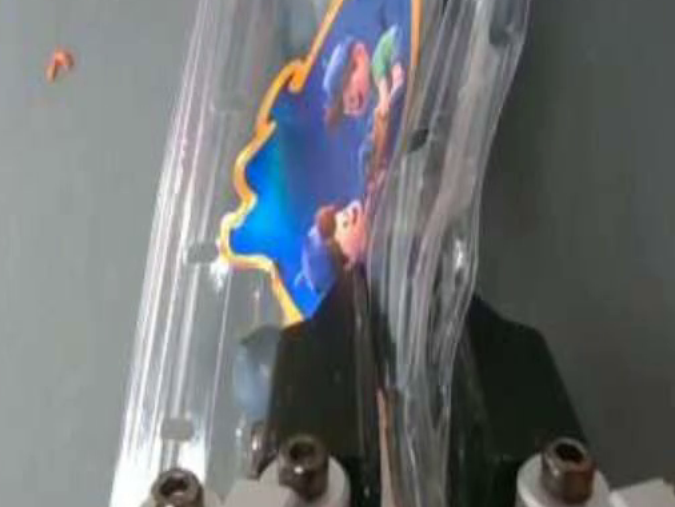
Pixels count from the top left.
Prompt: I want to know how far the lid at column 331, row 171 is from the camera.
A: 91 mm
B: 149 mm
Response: B

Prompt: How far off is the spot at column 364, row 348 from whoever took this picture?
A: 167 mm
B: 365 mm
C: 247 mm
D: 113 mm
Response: D

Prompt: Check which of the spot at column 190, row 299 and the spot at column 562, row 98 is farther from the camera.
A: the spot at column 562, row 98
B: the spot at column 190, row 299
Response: B

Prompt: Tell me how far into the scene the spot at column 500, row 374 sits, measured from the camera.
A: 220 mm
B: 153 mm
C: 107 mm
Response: C

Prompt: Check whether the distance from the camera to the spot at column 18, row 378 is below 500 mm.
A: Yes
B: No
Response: A

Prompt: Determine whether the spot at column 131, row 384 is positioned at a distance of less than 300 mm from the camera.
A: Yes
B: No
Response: A

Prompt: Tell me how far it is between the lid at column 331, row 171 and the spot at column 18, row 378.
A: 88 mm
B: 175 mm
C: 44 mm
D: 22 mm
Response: B

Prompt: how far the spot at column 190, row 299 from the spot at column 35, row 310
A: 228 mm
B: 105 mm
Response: B

